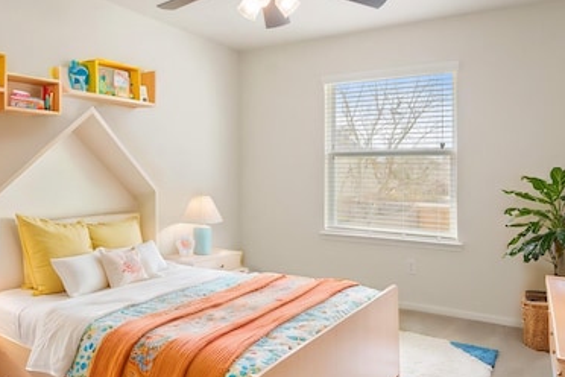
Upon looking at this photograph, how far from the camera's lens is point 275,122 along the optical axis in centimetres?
505

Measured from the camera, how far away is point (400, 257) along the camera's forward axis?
4.42m

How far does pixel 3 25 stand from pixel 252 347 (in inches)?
105

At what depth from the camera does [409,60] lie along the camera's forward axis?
14.1 ft

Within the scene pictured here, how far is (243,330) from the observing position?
2134 millimetres

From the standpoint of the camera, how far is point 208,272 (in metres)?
3.38

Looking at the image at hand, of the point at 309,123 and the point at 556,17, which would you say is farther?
the point at 309,123

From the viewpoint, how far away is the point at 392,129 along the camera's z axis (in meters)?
4.47

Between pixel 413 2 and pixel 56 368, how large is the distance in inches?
139

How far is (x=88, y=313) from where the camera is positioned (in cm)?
242

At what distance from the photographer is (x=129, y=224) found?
3677 mm

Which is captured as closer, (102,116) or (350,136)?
(102,116)

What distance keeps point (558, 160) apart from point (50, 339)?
3.78 meters

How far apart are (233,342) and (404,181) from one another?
9.54 ft

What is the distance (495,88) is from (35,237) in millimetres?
3726

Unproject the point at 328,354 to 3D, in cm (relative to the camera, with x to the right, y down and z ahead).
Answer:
(20, 73, 207)

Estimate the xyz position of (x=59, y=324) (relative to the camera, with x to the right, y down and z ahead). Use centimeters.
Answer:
(-114, 69, 239)

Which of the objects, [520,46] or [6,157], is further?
[520,46]

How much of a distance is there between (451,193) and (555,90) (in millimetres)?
1160

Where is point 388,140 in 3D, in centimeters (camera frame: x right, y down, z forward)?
(102, -47, 450)

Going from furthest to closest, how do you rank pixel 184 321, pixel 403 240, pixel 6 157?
pixel 403 240
pixel 6 157
pixel 184 321

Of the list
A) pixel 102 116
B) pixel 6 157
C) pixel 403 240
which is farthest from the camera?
pixel 403 240

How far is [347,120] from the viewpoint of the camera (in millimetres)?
4699
